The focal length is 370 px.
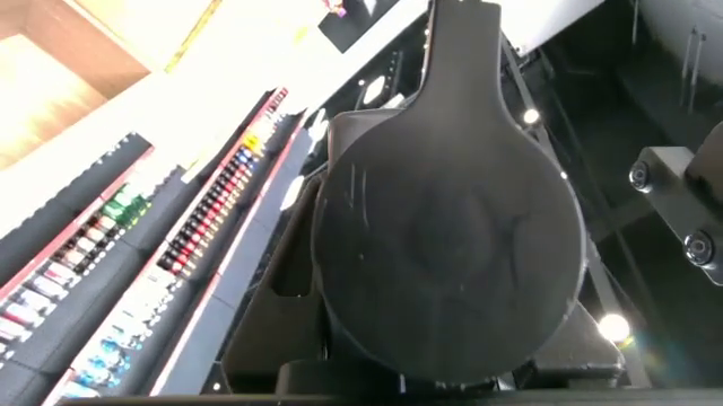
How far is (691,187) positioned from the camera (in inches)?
7.92
